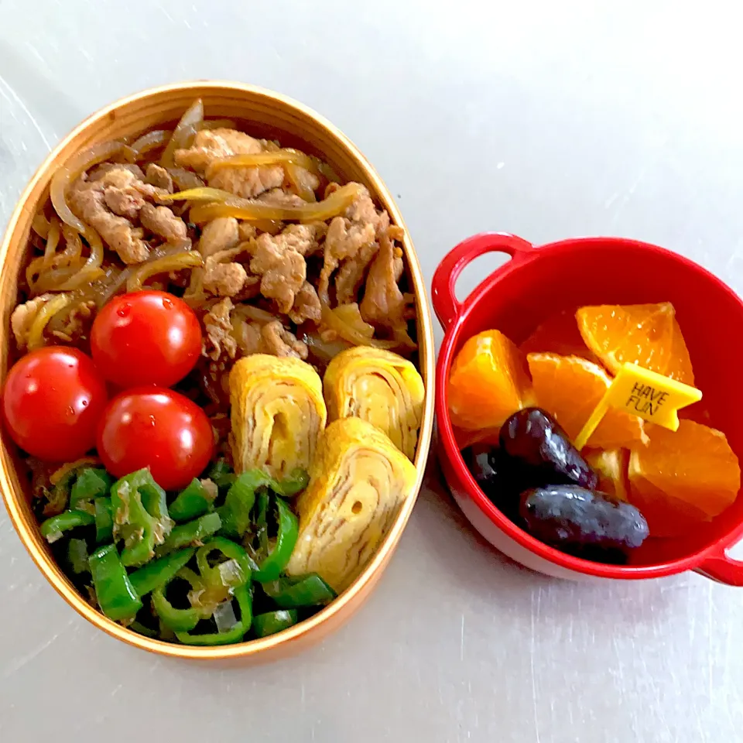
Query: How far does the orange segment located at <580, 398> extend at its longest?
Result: 0.038 metres
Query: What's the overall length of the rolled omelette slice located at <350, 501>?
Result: 0.038 metres
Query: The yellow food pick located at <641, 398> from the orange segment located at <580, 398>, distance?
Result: 0.023 metres
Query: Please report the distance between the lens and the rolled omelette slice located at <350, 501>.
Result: 0.282 metres
